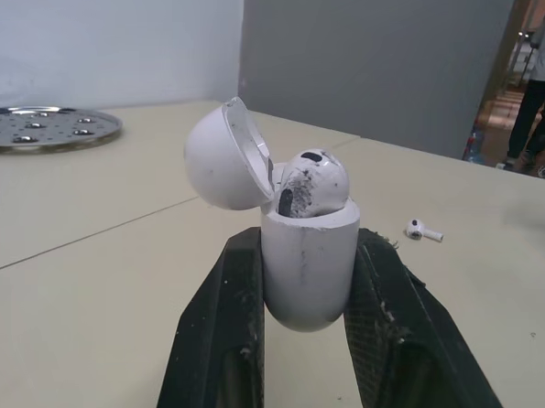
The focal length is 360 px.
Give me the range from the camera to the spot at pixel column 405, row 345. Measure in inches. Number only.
2.3
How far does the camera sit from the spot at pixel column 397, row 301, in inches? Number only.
2.5
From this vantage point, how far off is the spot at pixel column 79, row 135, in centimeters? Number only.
43.2
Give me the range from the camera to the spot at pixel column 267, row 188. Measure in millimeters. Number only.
71
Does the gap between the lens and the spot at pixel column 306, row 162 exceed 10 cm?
no
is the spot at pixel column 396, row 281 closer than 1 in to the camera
no
